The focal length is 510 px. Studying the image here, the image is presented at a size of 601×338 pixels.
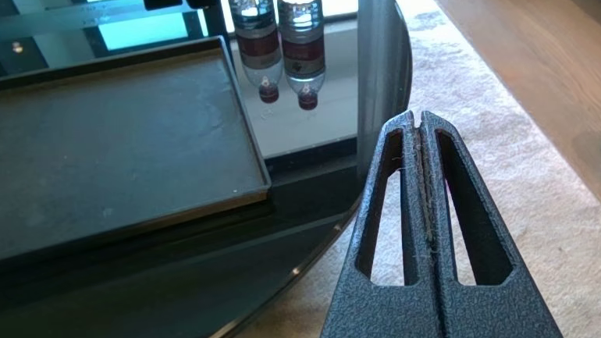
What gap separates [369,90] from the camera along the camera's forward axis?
1.834 ft

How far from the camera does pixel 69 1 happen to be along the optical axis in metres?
0.721

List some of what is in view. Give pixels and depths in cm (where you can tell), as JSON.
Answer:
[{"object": "tray", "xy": [52, 156], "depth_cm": 51.9}, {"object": "glass table", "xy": [311, 126]}]

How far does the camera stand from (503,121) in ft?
3.719

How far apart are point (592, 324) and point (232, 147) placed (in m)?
0.689

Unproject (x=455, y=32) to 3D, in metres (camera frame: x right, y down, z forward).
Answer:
(0.432, -0.381, 1.378)

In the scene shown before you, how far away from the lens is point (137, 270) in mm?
434

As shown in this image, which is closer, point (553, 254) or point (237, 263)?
point (237, 263)

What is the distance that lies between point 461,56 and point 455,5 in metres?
0.267

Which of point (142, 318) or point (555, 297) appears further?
point (555, 297)

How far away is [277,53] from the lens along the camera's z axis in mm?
618

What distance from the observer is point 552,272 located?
87.2cm

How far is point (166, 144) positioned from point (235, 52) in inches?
6.36

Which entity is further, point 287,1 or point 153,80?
point 287,1

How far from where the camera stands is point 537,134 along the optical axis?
3.607 feet

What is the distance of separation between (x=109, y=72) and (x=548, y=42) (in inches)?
46.76

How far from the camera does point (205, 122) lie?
0.536 metres

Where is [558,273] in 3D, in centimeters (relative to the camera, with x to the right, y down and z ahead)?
(46.4, 19.1, 86.9)
